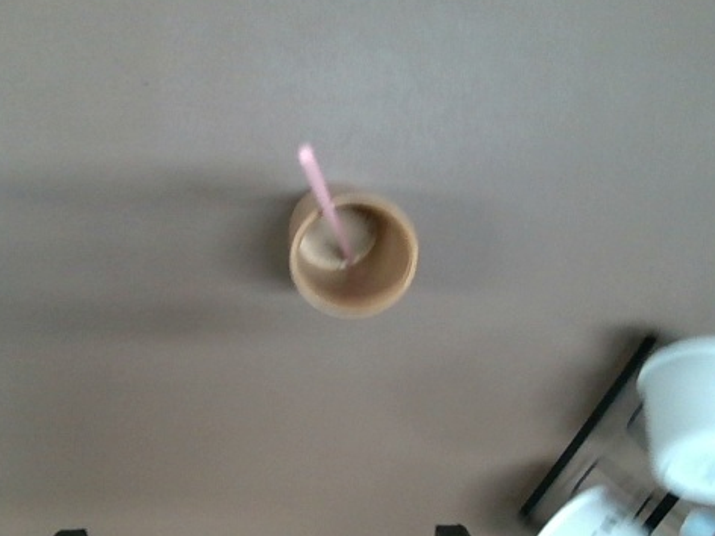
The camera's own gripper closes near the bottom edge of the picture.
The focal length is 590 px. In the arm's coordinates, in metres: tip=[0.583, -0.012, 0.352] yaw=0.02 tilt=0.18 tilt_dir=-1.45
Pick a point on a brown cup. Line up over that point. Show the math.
Brown cup: pixel (359, 259)
Spot straight below the gripper: (279, 273)
Error right in the image ≈ 0.066 m
Error up in the image ≈ 0.015 m
Image right, in the arm's axes = (cos(yaw), sin(yaw)) = (cos(0.02), sin(0.02)) = (1.000, 0.020)
Image up, in the arm's axes = (-sin(yaw), cos(yaw)) = (-0.020, 1.000)
Move = error right × image right + error up × image up = 0.066 × (1.000, 0.020) + 0.015 × (-0.020, 1.000) = (0.066, 0.016) m
Goal = tip + move = (0.583, -0.012) + (0.066, 0.016) = (0.649, 0.004) m
Length of the move = √(0.066² + 0.016²) = 0.068 m
Lined up before moving (within 0.02 m)? 0.068 ≥ 0.02, so no
